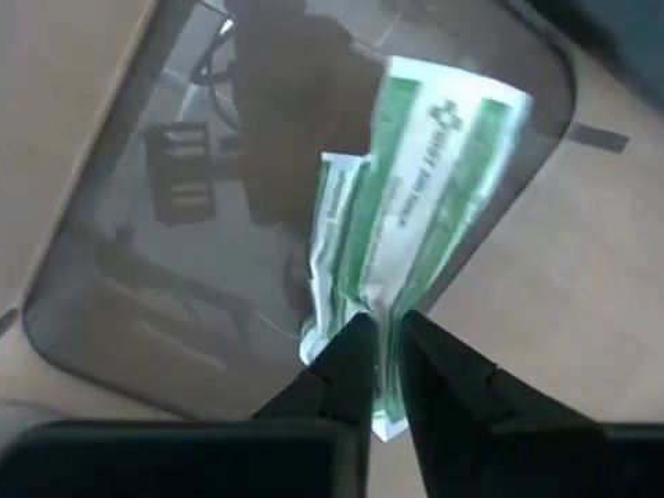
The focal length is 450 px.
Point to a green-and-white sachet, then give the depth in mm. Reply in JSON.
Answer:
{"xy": [414, 201], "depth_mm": 97}

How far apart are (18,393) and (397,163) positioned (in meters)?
0.15

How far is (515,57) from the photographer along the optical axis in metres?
0.13

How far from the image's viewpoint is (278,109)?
129 mm

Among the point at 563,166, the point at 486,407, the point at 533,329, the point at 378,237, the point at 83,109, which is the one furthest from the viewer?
the point at 533,329

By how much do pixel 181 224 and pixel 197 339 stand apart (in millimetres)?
43

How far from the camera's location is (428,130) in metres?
0.09

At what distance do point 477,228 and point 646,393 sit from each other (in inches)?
4.67

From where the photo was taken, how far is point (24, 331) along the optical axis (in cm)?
14.8

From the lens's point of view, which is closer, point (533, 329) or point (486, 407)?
point (486, 407)

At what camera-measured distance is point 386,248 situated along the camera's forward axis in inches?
3.93

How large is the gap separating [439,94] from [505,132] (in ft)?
0.05

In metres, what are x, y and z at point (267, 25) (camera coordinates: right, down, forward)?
(-0.017, -0.060, 0.120)

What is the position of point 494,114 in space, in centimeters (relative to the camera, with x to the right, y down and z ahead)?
(3.3, -2.8, 9.1)

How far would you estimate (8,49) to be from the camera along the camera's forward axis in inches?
4.57

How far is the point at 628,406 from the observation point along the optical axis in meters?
0.19

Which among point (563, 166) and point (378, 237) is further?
point (563, 166)

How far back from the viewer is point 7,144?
0.410ft
